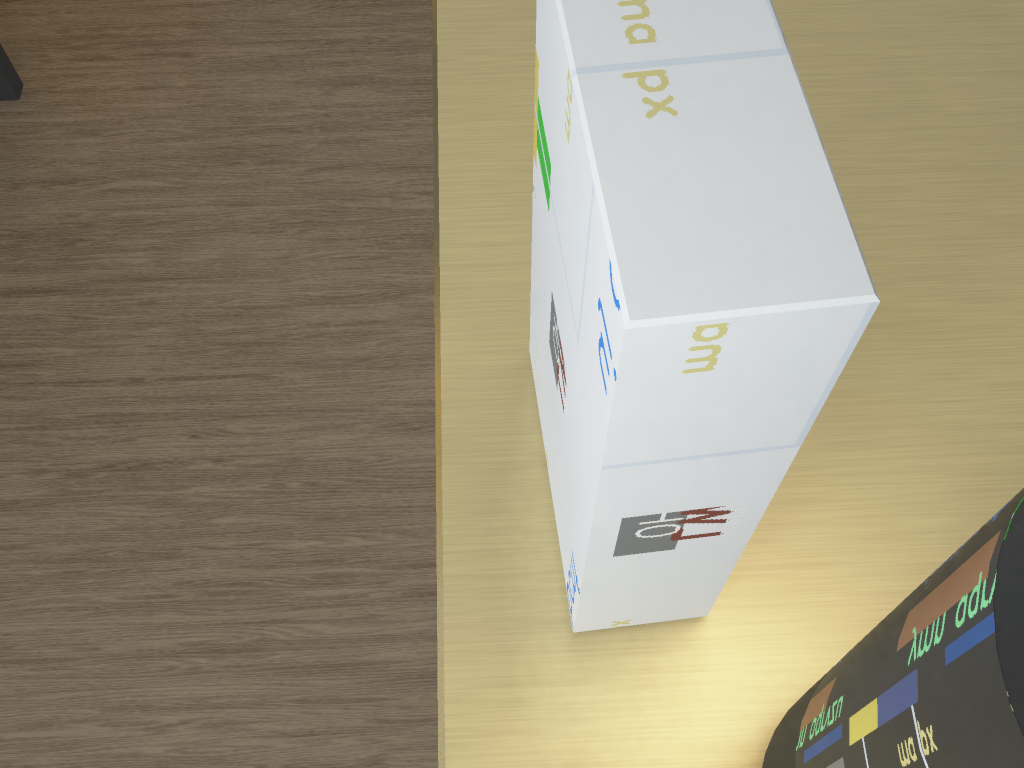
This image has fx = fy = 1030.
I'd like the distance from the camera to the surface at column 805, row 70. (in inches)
Its depth is about 15.4 in.
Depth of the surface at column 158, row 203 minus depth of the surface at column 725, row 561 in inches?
46.5 in farther.
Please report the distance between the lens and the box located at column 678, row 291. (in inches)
About 5.9 in from the camera.
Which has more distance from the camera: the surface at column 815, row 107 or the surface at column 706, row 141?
My answer is the surface at column 815, row 107.
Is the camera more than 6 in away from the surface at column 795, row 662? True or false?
True
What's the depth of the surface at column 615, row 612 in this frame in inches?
That's 10.7 in.
